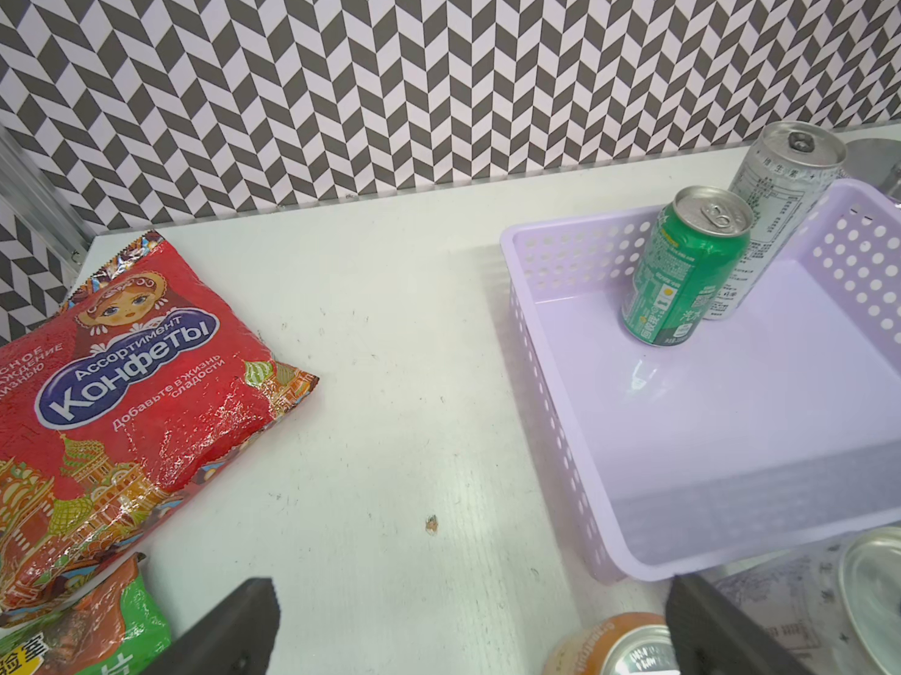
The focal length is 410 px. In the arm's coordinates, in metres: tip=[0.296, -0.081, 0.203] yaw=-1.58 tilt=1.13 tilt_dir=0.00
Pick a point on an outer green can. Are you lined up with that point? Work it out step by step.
Outer green can: at (699, 240)
Going straight down, the gripper lands at: (459, 655)
Offset right in the image ≈ 0.170 m
Offset up in the image ≈ 0.217 m
Image right, in the arm's axes = (cos(yaw), sin(yaw)) = (cos(-1.58), sin(-1.58)) = (-0.009, -1.000)
Image up, in the arm's axes = (-sin(yaw), cos(yaw)) = (1.000, -0.009)
Move = offset right × image right + offset up × image up = 0.170 × (-0.009, -1.000) + 0.217 × (1.000, -0.009) = (0.215, -0.172) m
New position = tip + move = (0.296, -0.081) + (0.215, -0.172) = (0.511, -0.253) m
Distance to move = √(0.215² + (-0.172)²) = 0.275 m
Lined up (within 0.02 m)? 0.275 ≥ 0.02, so no
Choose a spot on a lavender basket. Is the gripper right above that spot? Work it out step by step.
Lavender basket: at (817, 423)
Going straight down, the gripper lands at: (459, 655)
Offset right in the image ≈ 0.289 m
Offset up in the image ≈ 0.145 m
Image right, in the arm's axes = (cos(yaw), sin(yaw)) = (cos(-1.58), sin(-1.58)) = (-0.009, -1.000)
Image up, in the arm's axes = (-sin(yaw), cos(yaw)) = (1.000, -0.009)
Move = offset right × image right + offset up × image up = 0.289 × (-0.009, -1.000) + 0.145 × (1.000, -0.009) = (0.142, -0.290) m
New position = tip + move = (0.296, -0.081) + (0.142, -0.290) = (0.438, -0.371) m
Distance to move = √(0.142² + (-0.290)²) = 0.323 m
Lined up (within 0.02 m)? 0.323 ≥ 0.02, so no
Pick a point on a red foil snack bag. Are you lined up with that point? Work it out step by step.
Red foil snack bag: at (85, 427)
Going straight down, the gripper lands at: (459, 655)
Offset right in the image ≈ -0.268 m
Offset up in the image ≈ 0.125 m
Image right, in the arm's axes = (cos(yaw), sin(yaw)) = (cos(-1.58), sin(-1.58)) = (-0.009, -1.000)
Image up, in the arm's axes = (-sin(yaw), cos(yaw)) = (1.000, -0.009)
Move = offset right × image right + offset up × image up = -0.268 × (-0.009, -1.000) + 0.125 × (1.000, -0.009) = (0.127, 0.267) m
New position = tip + move = (0.296, -0.081) + (0.127, 0.267) = (0.423, 0.186) m
Distance to move = √(0.127² + 0.267²) = 0.296 m
Lined up (within 0.02 m)? 0.296 ≥ 0.02, so no
